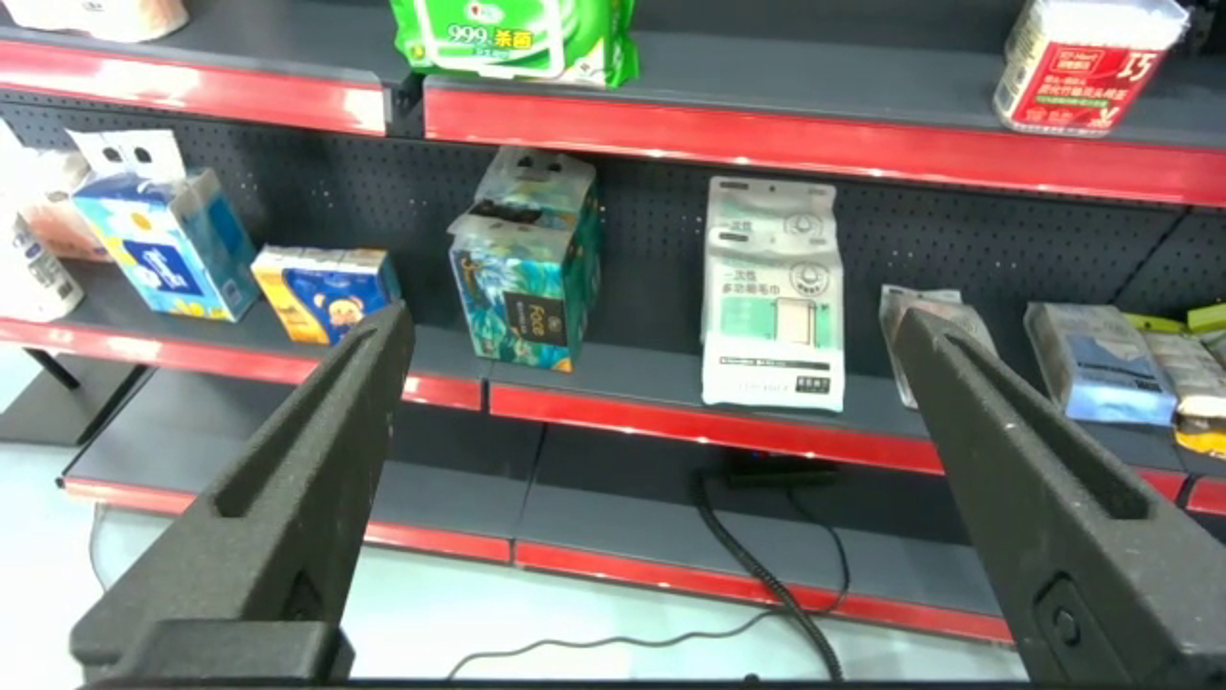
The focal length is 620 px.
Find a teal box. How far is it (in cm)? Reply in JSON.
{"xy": [167, 227], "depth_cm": 74.8}
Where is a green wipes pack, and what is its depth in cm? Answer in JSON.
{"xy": [504, 39], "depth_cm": 47.7}
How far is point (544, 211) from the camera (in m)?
0.729
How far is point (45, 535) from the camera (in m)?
1.180
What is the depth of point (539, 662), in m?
1.059
